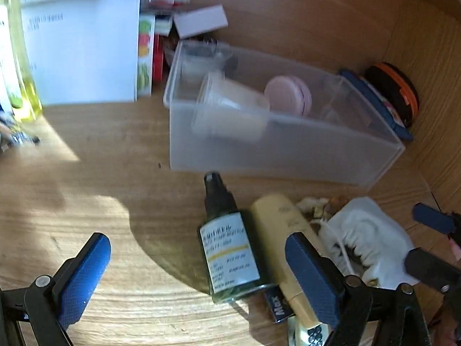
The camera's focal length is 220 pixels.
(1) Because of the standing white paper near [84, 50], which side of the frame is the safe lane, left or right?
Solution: right
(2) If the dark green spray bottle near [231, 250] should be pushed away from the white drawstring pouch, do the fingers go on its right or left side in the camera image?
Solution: right
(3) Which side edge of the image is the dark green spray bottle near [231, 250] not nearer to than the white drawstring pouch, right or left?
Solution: right
